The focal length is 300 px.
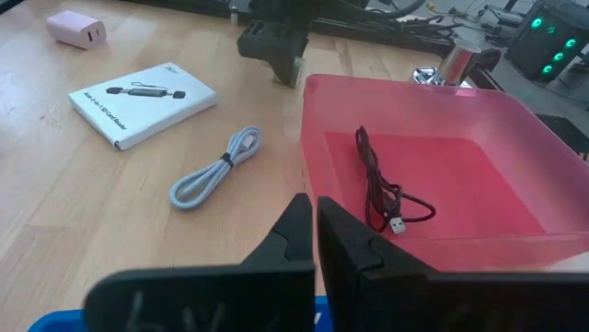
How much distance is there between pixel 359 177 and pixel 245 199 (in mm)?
119

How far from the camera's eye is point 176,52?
40.8 centimetres

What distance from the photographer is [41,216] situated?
0.219 meters

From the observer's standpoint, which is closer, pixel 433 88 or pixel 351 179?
pixel 351 179

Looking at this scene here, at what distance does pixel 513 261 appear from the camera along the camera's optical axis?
0.840ft

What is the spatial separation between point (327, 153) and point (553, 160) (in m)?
0.251

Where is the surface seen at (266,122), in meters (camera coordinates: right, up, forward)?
(-0.032, 0.048, 0.340)

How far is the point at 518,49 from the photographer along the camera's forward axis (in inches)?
116.99

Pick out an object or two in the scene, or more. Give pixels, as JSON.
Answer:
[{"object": "dark cord", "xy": [382, 188]}]

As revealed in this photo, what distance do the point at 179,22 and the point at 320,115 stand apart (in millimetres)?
305

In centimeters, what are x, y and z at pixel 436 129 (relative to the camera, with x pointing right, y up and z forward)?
(17.8, 4.3, 37.1)

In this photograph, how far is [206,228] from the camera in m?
0.237

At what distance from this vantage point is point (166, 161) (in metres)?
0.275

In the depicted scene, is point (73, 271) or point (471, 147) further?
point (471, 147)

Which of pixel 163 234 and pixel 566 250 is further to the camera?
pixel 566 250

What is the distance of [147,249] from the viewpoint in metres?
0.216

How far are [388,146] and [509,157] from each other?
0.461ft

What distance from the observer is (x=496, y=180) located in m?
0.340
